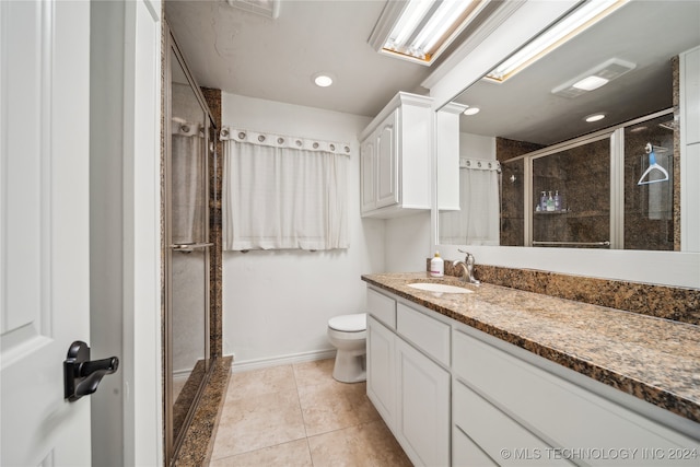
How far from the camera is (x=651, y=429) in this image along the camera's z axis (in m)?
0.45

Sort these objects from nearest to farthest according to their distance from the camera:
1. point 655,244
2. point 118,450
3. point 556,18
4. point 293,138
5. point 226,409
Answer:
point 118,450, point 655,244, point 556,18, point 226,409, point 293,138

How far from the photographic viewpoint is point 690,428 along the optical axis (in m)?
0.42

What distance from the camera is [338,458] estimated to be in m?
1.27

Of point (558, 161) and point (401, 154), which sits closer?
point (558, 161)

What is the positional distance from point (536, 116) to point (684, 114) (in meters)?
0.49

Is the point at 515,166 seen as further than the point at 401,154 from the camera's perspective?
No

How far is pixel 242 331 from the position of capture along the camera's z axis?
7.02 ft

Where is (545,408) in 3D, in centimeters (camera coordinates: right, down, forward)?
(47, 42, 59)

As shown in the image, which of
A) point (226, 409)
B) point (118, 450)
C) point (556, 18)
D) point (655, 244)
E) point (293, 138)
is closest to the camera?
point (118, 450)

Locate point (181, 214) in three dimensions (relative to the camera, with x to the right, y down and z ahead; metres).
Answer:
(-0.85, -0.09, 1.23)

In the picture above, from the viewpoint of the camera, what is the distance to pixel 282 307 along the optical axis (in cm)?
225

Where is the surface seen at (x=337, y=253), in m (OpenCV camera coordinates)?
(-0.12, 0.19, 2.42)

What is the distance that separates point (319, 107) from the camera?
7.66 ft

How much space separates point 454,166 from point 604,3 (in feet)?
2.94

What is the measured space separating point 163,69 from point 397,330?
5.04 ft

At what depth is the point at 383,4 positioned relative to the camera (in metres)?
1.30

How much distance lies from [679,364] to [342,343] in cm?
162

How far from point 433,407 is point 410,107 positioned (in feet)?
5.92

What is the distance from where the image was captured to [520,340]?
0.63m

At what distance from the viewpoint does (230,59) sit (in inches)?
67.1

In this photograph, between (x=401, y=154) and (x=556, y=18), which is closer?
(x=556, y=18)

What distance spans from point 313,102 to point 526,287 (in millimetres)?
2155
